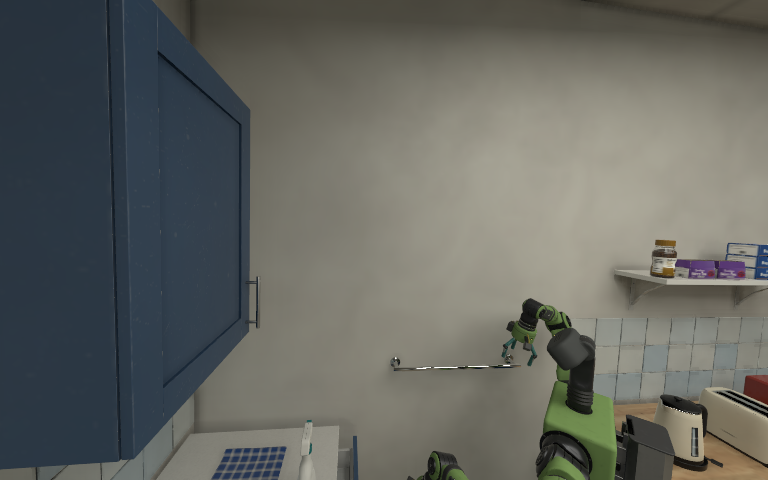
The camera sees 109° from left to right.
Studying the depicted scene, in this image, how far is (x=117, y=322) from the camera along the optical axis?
412 mm

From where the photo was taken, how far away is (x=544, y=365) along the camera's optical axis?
4.608 ft

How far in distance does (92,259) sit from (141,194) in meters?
0.11

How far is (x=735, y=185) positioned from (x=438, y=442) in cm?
206.3

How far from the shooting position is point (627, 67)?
1346 mm

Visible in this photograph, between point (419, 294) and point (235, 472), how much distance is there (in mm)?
958

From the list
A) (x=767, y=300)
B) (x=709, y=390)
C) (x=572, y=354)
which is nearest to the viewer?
(x=572, y=354)

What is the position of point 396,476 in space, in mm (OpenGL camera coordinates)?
(61, -1154, -1346)

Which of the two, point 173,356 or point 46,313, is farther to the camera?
point 173,356

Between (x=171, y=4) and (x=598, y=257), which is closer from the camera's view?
(x=171, y=4)

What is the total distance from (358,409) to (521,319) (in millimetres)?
847

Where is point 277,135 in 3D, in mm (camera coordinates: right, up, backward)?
(-451, 443, -1169)

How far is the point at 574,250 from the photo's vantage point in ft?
4.53

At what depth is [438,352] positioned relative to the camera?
1328 mm

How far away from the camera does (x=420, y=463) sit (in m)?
1.36

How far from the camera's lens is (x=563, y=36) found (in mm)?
1295

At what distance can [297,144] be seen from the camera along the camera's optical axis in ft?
3.88

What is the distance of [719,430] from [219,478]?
208.9 centimetres

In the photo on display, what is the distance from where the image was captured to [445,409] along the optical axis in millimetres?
1354

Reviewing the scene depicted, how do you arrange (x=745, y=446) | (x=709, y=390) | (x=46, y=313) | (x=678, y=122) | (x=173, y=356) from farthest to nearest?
(x=678, y=122) > (x=709, y=390) > (x=745, y=446) > (x=173, y=356) > (x=46, y=313)

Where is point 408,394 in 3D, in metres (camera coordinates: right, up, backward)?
(0.118, -0.742, -1.324)

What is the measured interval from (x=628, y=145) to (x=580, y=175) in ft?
0.98

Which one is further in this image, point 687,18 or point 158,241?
point 687,18
